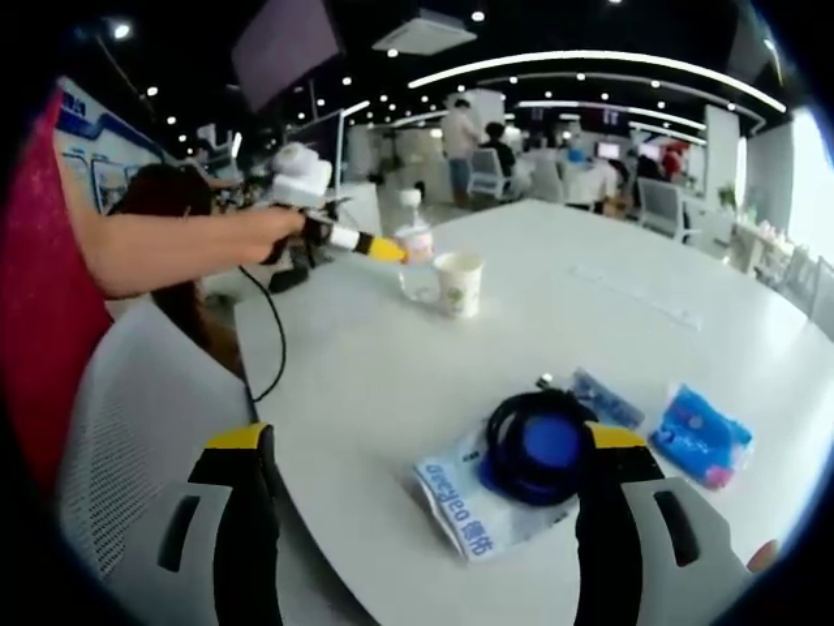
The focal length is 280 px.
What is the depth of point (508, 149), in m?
2.511
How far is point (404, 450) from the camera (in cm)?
23.7
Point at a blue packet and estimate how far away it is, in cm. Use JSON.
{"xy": [609, 407], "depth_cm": 21.8}
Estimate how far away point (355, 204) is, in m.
1.950
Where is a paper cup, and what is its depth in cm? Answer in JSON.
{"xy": [459, 273], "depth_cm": 36.9}
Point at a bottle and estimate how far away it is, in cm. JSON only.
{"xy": [415, 238], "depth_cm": 41.0}
